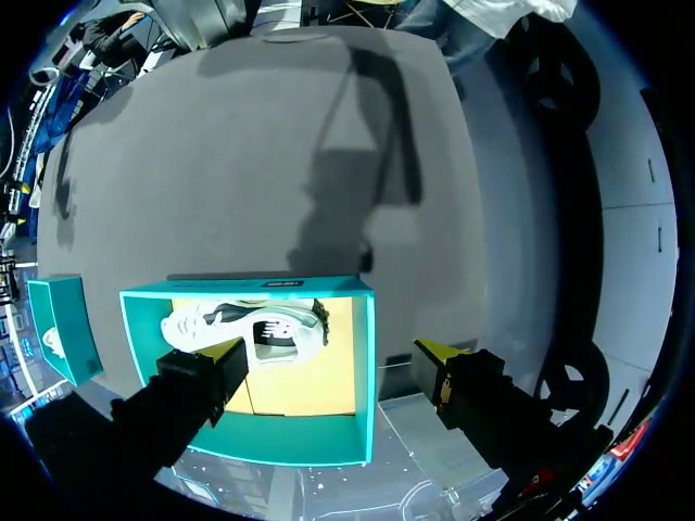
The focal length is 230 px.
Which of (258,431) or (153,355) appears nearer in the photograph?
(153,355)

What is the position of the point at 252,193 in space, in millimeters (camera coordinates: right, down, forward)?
(-152, -115, 368)

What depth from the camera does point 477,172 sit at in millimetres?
399

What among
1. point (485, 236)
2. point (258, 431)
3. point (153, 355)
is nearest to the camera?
point (153, 355)

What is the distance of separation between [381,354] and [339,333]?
92 millimetres

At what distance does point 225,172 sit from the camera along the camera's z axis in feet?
1.185

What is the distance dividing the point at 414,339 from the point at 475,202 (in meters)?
0.298

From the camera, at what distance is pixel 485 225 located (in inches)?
15.93

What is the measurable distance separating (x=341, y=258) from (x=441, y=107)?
0.393 meters

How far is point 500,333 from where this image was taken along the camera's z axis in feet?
1.418

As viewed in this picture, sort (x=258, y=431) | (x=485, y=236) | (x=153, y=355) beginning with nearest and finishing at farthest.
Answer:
(x=153, y=355) → (x=258, y=431) → (x=485, y=236)

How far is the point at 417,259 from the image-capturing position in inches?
15.51

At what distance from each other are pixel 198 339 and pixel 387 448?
485 mm

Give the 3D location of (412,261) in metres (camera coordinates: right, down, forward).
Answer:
(0.127, 0.002, 0.393)

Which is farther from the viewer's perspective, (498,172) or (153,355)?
(498,172)

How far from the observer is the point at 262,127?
36.1cm

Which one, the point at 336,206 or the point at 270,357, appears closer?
the point at 270,357

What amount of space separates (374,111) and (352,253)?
0.280m

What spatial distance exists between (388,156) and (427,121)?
13.2 centimetres

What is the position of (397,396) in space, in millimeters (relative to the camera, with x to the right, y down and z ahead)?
(120, 284, 406)

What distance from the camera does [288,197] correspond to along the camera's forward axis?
0.373m

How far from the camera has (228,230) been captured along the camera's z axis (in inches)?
14.47

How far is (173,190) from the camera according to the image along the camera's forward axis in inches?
13.93
